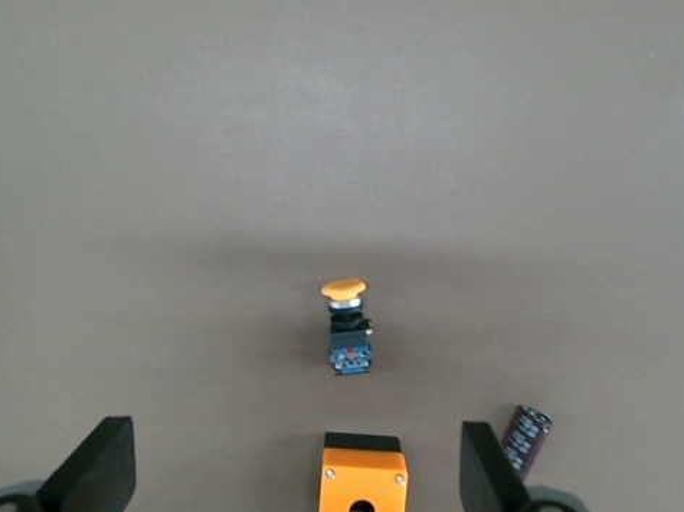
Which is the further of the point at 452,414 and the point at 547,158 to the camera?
the point at 452,414

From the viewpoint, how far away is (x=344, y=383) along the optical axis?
20.59 inches

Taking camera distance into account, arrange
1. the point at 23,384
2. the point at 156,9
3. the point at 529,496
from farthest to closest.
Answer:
the point at 23,384 → the point at 156,9 → the point at 529,496

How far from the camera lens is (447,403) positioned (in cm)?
52.7

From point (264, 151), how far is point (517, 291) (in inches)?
10.28

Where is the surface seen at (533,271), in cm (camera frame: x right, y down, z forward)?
(17.4, 1.3, 50.8)

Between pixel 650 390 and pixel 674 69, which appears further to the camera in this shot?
pixel 650 390

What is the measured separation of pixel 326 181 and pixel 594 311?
0.895 feet

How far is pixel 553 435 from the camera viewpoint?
533mm

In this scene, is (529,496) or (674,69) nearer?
(529,496)

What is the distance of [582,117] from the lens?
486 millimetres

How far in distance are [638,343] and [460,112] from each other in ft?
0.888

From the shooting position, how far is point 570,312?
1.686 ft

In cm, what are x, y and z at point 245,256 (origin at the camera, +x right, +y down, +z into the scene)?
(-8.7, 0.0, 50.3)

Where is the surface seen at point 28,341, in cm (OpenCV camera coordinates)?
(-29.0, 7.9, 51.4)

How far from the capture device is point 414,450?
0.534m

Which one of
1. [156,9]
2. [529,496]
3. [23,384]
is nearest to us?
[529,496]

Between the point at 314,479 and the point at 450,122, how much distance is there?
1.165 ft

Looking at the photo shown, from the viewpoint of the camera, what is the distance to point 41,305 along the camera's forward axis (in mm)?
509

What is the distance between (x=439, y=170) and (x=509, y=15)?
0.146 metres

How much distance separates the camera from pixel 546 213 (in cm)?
49.9

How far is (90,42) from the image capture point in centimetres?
47.2

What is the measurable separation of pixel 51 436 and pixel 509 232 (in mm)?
468
